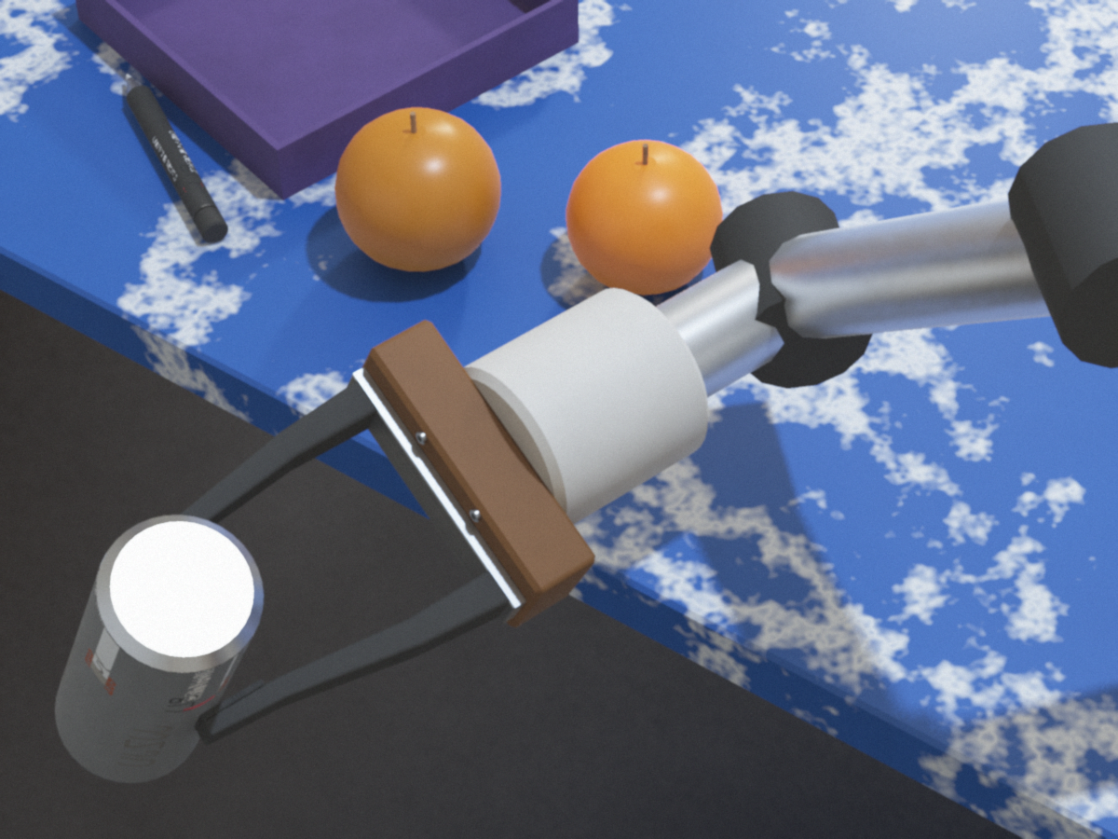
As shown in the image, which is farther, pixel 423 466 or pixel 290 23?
pixel 290 23

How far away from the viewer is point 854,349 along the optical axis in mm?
997

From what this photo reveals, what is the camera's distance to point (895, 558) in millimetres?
1035

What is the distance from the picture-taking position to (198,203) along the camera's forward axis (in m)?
1.165

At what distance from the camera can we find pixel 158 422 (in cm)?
209.2

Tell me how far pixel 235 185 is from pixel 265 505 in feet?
2.826

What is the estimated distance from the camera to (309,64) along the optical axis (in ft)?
4.084

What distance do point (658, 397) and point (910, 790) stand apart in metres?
0.967

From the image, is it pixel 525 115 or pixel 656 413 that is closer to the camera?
pixel 656 413

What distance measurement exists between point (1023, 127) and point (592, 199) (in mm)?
233

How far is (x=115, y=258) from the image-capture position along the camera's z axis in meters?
1.159

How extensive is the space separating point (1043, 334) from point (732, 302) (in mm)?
204

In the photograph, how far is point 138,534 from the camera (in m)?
0.823

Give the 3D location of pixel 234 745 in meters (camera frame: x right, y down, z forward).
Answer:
(-0.234, 0.235, 1.875)

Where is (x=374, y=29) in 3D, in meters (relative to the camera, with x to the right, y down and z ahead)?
(-0.090, -0.189, 1.262)

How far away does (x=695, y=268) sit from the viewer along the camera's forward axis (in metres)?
1.114

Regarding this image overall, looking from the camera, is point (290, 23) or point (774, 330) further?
point (290, 23)
